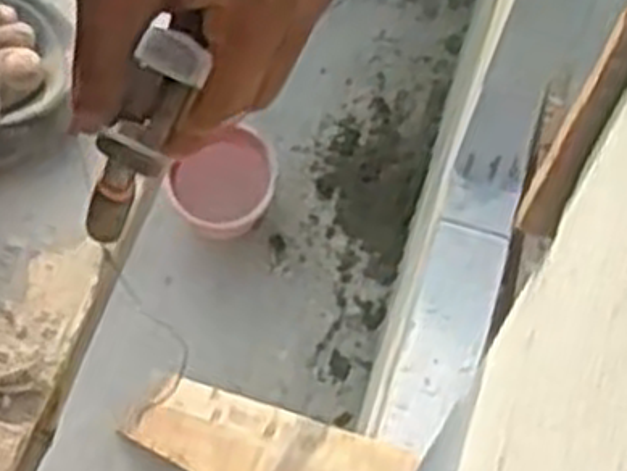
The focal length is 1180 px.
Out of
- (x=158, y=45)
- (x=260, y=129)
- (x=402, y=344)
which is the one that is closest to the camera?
(x=158, y=45)

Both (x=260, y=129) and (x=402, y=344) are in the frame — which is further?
(x=260, y=129)

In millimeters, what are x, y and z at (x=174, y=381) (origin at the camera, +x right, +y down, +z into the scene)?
(-262, 274, 2227)

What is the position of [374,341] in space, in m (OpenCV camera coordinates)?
(0.127, 0.223, 2.552)

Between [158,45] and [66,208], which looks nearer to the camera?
[158,45]

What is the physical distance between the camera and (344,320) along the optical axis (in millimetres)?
2596

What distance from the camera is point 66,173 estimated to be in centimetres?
58.1

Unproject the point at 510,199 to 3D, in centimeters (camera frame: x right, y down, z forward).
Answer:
(27.3, -5.2, 170.0)

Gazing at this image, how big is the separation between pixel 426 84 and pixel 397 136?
0.575 feet

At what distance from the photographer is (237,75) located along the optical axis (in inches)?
14.09

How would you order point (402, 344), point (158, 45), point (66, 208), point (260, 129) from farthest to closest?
point (260, 129) > point (402, 344) > point (66, 208) > point (158, 45)

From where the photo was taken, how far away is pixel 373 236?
2.74m

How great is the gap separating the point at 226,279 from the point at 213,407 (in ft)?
2.07

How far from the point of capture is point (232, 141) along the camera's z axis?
103.70 inches

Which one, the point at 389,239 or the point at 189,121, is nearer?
the point at 189,121

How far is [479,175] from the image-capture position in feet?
5.71

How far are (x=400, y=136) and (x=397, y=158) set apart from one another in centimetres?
8.4

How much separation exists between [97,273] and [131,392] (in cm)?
200.3

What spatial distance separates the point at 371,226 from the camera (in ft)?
9.00

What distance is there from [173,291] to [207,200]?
21.3 cm

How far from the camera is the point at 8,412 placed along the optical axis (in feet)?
1.71

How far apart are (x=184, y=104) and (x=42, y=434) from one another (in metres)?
0.25

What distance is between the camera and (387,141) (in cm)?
286.4
